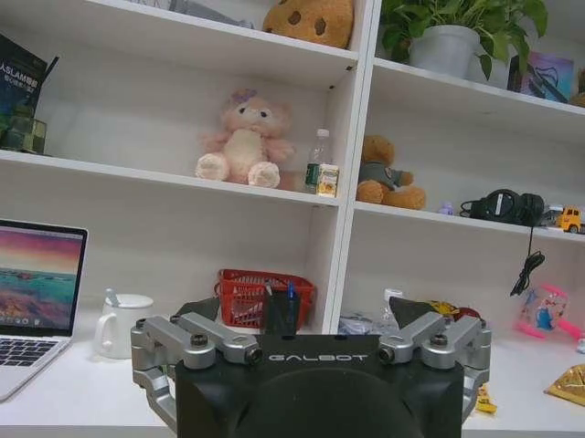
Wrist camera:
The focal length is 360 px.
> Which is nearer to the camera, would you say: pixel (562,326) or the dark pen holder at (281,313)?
dark pen holder at (281,313)
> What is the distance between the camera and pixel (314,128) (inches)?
41.9
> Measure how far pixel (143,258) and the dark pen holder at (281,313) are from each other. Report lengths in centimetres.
44.2
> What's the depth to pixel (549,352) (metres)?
1.006
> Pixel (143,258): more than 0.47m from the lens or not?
Yes
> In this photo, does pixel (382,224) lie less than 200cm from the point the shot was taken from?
Yes
